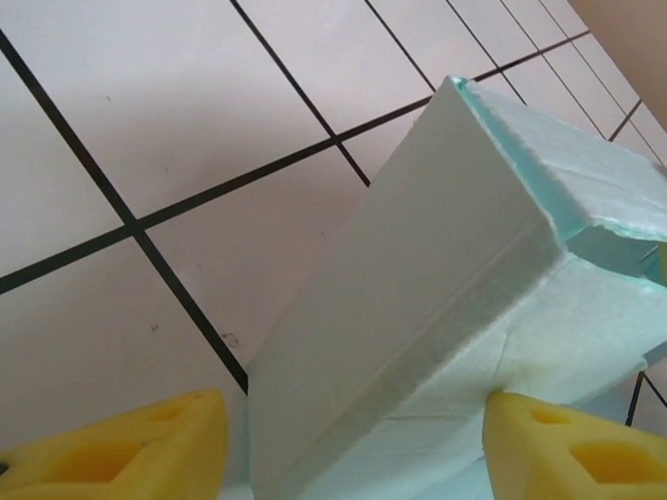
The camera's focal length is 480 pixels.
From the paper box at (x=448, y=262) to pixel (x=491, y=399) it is 3 cm.
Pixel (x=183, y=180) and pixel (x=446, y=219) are 11 cm apart.
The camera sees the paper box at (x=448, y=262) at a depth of 7 cm.
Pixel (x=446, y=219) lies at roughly 8 cm from the camera.
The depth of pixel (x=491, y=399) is 9 cm.
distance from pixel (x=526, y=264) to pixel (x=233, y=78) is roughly 16 cm
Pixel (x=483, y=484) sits 18 cm from the camera.
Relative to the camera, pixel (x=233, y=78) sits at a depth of 19 cm.
